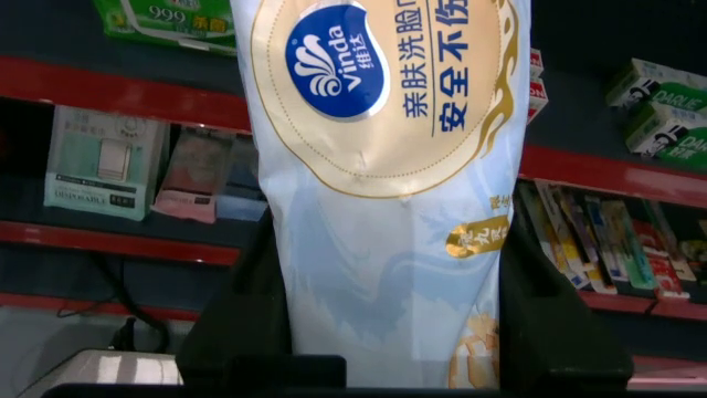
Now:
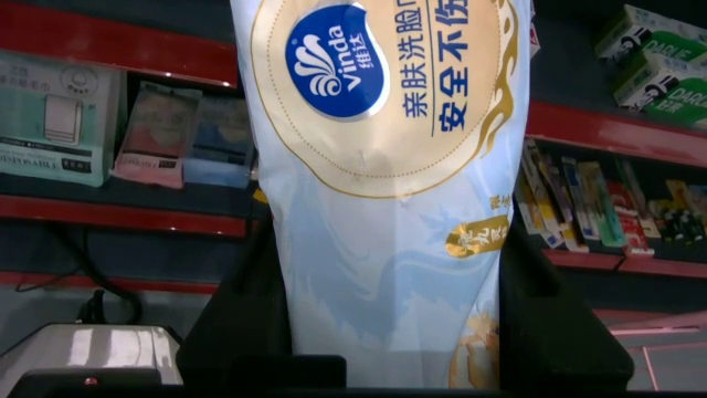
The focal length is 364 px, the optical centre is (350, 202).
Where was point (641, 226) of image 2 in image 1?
[673, 267]
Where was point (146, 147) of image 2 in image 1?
[184, 185]
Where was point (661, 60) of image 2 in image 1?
[668, 110]
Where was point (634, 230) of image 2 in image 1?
[666, 272]
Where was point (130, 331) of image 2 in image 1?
[155, 358]
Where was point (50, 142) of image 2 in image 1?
[101, 180]
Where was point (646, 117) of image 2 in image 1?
[660, 163]
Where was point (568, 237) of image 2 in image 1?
[594, 277]
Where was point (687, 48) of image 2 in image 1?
[697, 97]
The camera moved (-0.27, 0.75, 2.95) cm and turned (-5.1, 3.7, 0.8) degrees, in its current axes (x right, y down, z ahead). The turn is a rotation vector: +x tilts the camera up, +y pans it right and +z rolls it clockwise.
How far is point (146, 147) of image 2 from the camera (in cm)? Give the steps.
Same point in image 1: (184, 185)
Lens distortion: small
With the camera's turn undone = (184, 185) rotated by (5.1, -3.7, -0.8) degrees = (153, 154)
Shift in x = 153 − 146 = 7 px, too small to triangulate
Estimated depth ≈ 66.8 cm
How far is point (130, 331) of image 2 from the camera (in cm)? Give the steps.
Same point in image 1: (155, 358)
Lens distortion: small
With the camera's turn undone = (155, 358) rotated by (5.1, -3.7, -0.8) degrees = (133, 329)
Shift in x = 133 − 130 = 3 px, too small to triangulate
Estimated depth ≈ 83.2 cm
